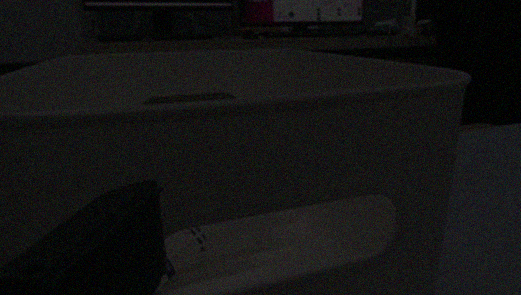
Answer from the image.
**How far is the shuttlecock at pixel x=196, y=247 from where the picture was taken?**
29.2 cm from the camera.

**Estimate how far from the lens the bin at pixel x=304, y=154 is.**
11.8 cm, roughly.

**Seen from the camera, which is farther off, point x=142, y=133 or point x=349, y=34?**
The more distant is point x=349, y=34.

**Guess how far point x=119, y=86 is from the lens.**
Close to 33.9 cm.

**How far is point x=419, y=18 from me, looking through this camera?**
It's about 202.9 cm away.

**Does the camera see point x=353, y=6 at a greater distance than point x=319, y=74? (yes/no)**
Yes

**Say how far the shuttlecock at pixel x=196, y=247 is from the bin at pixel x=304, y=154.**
That's roughly 19.7 cm.

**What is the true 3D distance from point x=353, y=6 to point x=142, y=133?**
About 199.1 cm.

